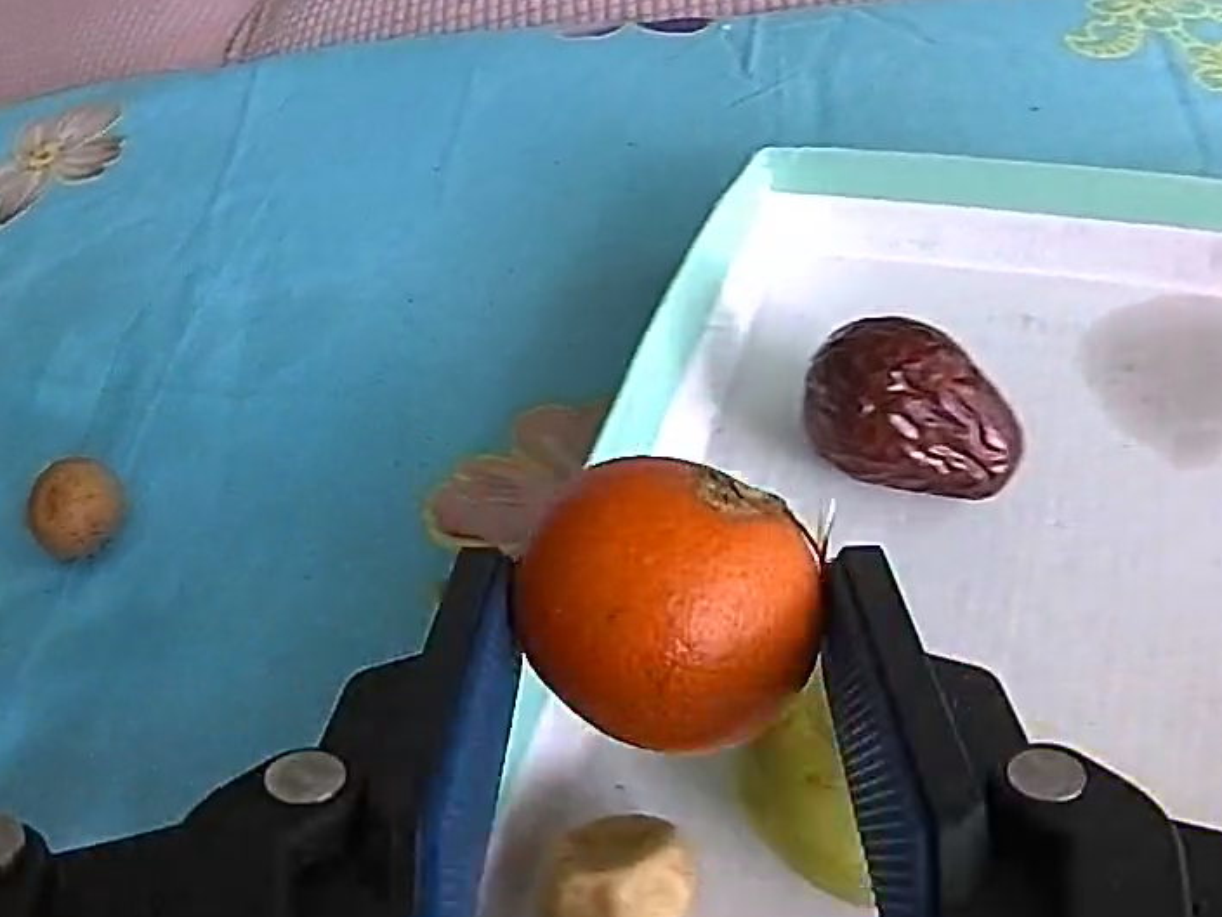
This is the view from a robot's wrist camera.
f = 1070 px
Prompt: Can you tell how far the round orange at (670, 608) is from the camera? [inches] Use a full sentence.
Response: Looking through the camera, the round orange at (670, 608) is about 4.1 inches away.

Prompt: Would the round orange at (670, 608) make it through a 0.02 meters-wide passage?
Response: No

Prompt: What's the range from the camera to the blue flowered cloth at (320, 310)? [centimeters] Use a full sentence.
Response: Relative to the camera, the blue flowered cloth at (320, 310) sits at a depth of 29.2 centimeters.

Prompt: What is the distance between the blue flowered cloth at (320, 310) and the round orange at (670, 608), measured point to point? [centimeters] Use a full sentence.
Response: The Euclidean distance from the blue flowered cloth at (320, 310) to the round orange at (670, 608) measures 21.4 centimeters.

